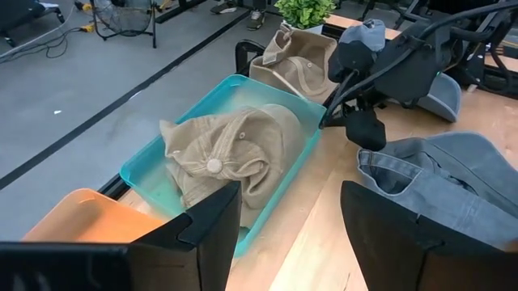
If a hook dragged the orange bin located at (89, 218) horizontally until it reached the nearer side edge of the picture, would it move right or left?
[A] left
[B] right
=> [A]
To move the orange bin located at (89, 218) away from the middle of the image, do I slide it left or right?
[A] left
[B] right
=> [A]
